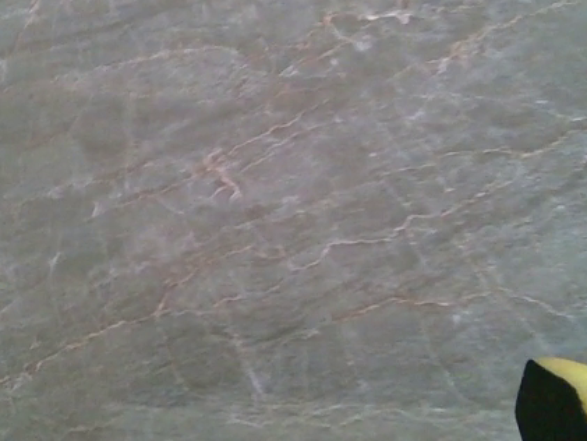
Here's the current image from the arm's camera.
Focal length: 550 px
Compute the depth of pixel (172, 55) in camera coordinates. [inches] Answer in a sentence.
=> From the lens, pixel (172, 55) is about 8.8 inches away.
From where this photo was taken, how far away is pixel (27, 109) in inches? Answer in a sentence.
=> From where the picture was taken, pixel (27, 109) is about 8.2 inches away.
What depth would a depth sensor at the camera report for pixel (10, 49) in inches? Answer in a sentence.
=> Looking through the camera, pixel (10, 49) is about 9.0 inches away.
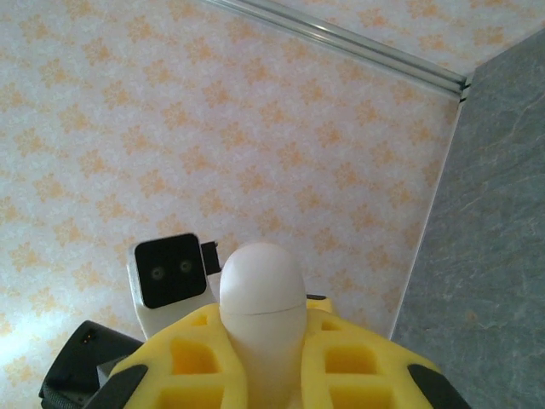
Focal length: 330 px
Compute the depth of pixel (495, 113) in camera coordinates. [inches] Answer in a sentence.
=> From the lens, pixel (495, 113) is about 21.0 inches away.
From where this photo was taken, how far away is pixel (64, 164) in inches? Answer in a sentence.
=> From where the picture was taken, pixel (64, 164) is about 25.7 inches away.
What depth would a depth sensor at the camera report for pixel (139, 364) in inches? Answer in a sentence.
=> Looking through the camera, pixel (139, 364) is about 2.5 inches away.
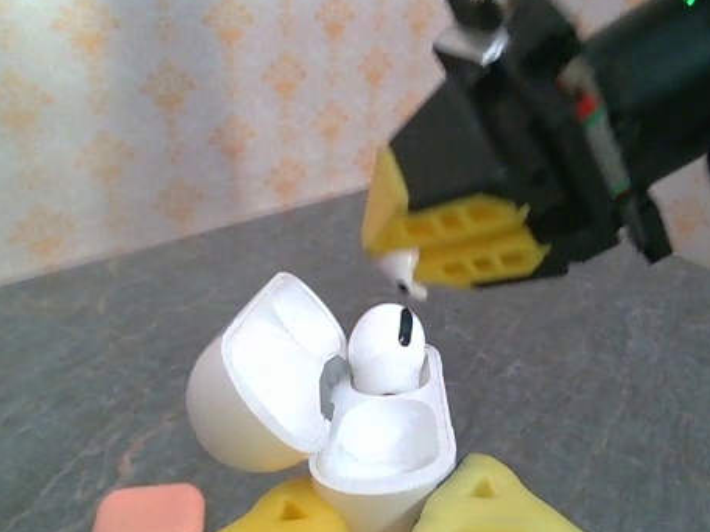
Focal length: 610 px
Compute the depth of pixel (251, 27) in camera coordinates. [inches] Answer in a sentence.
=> From the lens, pixel (251, 27) is about 26.0 inches away.
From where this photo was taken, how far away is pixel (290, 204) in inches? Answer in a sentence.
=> From where the picture was taken, pixel (290, 204) is about 31.0 inches away.
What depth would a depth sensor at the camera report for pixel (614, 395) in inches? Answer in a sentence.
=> Looking through the camera, pixel (614, 395) is about 19.4 inches away.
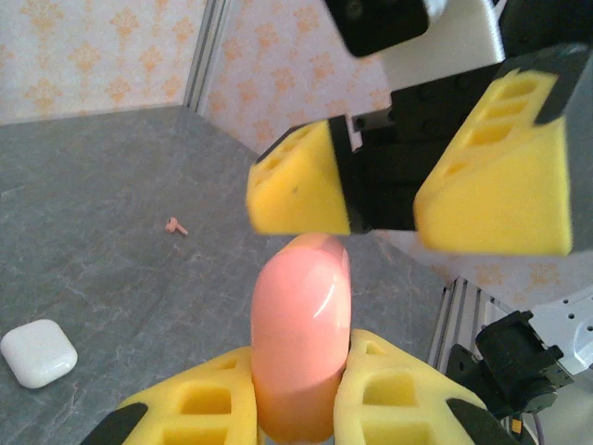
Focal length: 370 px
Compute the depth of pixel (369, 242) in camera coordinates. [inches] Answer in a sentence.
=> From the lens, pixel (369, 242) is about 27.8 inches away.
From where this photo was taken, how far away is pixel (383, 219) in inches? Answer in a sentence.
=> From where the picture was taken, pixel (383, 219) is about 7.5 inches away.
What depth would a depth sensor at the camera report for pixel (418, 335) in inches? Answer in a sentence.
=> Looking through the camera, pixel (418, 335) is about 21.7 inches away.
